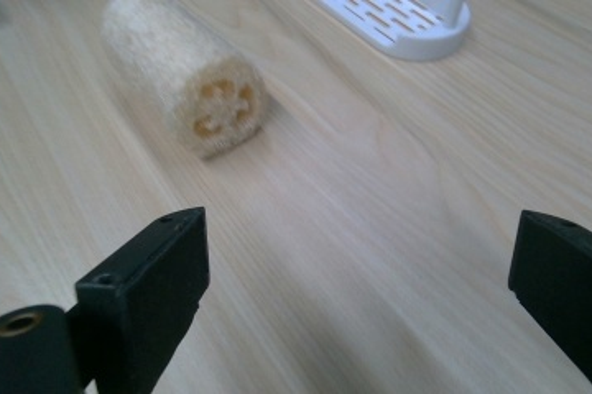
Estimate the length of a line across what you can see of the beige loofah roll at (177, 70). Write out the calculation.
Physical size ~ 3.9 cm
Endpoints: (151, 97), (214, 35)
Apparent size = sqrt((214 - 151)**2 + (97 - 35)**2) = 88 px
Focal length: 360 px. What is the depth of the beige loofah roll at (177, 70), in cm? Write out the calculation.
Distance = focal length * physical size / apparent size = 360 * 3.9 / 88 = 16.0 cm
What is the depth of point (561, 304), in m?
0.076
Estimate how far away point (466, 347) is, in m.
0.135
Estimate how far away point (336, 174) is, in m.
0.175
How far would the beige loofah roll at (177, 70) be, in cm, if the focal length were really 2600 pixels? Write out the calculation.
Distance = focal length * physical size / apparent size = 2600 * 3.9 / 88 = 115.2 cm
